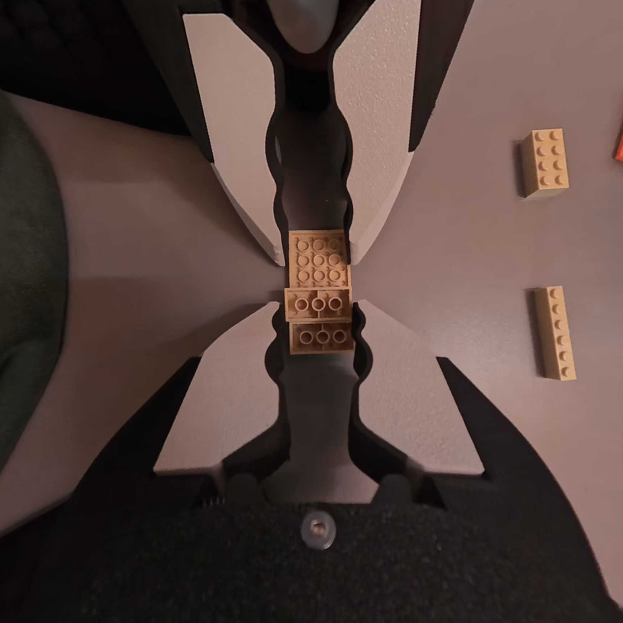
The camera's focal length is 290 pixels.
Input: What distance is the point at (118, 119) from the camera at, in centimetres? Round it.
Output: Approx. 17 centimetres
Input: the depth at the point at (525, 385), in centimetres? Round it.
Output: Approx. 15 centimetres
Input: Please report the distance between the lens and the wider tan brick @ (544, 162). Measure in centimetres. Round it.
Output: Approx. 15 centimetres
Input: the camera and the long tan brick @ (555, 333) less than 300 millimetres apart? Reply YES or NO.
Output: YES
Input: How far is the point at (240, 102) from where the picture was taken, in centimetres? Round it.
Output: Approx. 11 centimetres
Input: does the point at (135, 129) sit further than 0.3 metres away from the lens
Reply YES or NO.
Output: NO
